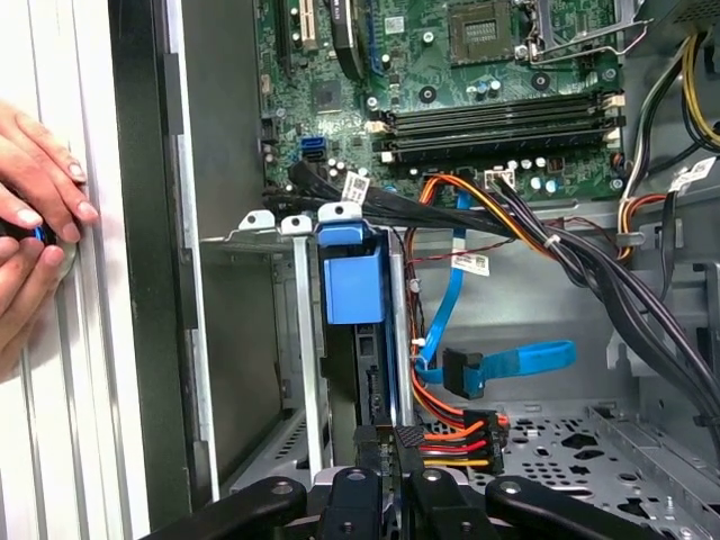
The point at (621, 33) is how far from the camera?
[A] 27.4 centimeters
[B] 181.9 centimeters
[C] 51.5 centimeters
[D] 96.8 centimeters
A
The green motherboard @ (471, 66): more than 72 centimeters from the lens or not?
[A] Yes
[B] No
B
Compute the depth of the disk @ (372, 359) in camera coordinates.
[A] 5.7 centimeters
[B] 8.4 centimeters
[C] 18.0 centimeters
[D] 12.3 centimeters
C
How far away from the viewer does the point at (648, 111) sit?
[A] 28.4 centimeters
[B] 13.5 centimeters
A
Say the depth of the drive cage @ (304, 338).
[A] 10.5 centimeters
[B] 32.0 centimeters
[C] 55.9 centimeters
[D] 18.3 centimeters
D
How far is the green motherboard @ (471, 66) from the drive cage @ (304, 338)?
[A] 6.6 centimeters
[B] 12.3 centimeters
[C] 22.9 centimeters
C
